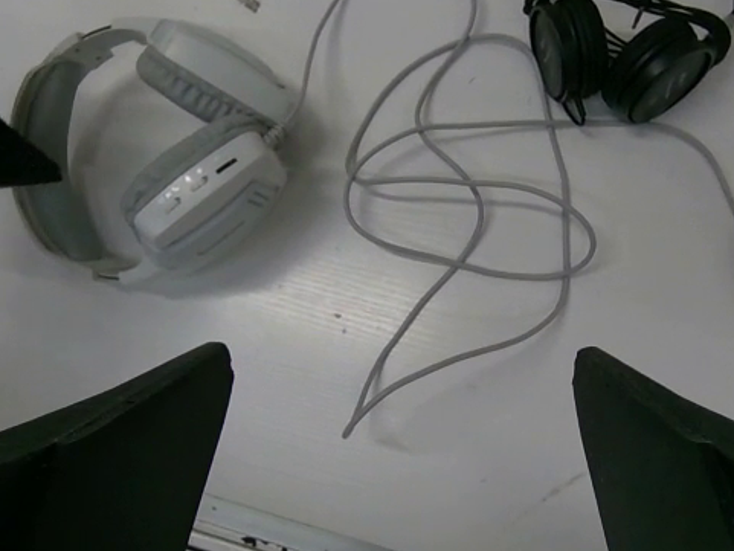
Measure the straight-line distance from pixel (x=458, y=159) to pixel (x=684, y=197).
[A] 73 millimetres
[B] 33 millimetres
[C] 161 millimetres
C
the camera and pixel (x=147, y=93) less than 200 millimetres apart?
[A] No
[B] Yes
A
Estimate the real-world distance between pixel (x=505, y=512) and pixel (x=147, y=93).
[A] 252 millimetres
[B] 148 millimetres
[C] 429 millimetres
C
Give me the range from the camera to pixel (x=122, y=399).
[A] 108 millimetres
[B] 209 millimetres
A
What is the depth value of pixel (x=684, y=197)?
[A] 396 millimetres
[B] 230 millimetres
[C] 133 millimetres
A
